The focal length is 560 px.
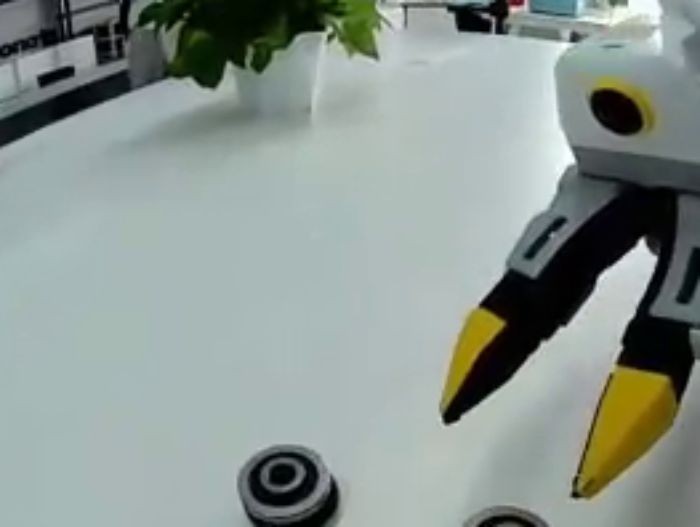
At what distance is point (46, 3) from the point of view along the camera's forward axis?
2403 millimetres

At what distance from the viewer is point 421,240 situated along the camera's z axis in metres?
0.46

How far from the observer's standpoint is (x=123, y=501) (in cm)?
24.6

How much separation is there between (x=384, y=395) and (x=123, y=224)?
362mm

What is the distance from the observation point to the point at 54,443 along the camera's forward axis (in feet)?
0.93

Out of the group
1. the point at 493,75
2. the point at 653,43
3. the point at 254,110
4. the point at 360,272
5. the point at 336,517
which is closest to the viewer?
the point at 653,43

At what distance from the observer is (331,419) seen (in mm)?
287

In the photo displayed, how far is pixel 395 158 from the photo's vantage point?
25.11 inches

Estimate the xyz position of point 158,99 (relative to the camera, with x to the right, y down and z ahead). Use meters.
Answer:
(-0.404, -0.344, 1.095)

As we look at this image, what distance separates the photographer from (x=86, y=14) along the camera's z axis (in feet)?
8.30

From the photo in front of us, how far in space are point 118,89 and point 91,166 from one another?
2.10 metres

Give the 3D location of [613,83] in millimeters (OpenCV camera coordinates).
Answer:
(92, -68, 182)

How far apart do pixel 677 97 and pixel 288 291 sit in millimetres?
291

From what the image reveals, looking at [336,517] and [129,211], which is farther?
[129,211]

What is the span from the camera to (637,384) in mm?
168

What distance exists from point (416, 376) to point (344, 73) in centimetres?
93.0

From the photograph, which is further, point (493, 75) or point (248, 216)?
point (493, 75)

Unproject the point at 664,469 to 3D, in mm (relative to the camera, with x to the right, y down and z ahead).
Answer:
(153, 100, 233)

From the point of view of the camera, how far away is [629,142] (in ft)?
0.65

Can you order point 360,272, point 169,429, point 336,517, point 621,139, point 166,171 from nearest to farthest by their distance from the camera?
1. point 621,139
2. point 336,517
3. point 169,429
4. point 360,272
5. point 166,171

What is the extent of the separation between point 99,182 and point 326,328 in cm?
46.4

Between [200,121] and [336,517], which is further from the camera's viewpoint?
[200,121]

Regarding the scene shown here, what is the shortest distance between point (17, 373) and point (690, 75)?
0.42 metres
